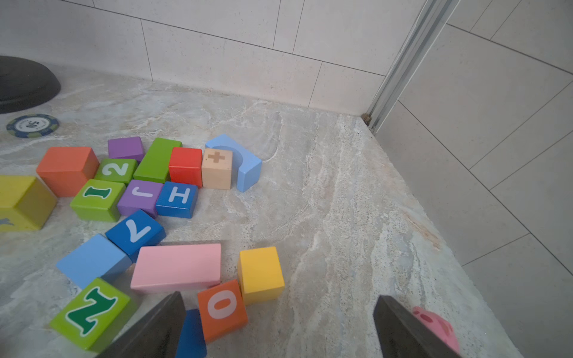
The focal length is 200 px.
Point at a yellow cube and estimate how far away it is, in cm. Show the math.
Pixel: (261, 280)
Edges: (239, 279), (281, 270)
Span in the image = √((281 - 239)² + (279 - 270)²) = 43 px
True span ≈ 3.2 cm
Depth = focal length × true span / span in the image = 200 × 3.2 / 43 = 14.9 cm
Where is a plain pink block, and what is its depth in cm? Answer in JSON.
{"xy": [172, 267], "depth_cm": 15.2}
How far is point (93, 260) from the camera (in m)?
0.14
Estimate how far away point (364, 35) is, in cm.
37.0
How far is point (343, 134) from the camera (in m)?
0.38
